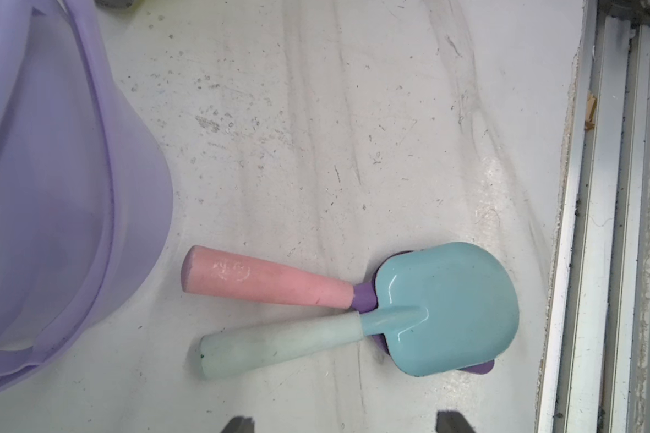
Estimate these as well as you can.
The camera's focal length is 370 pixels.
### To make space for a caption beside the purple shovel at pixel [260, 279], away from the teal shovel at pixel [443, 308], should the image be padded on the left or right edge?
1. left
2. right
1.

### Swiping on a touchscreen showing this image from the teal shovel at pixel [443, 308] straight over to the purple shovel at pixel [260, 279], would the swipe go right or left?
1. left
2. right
1.

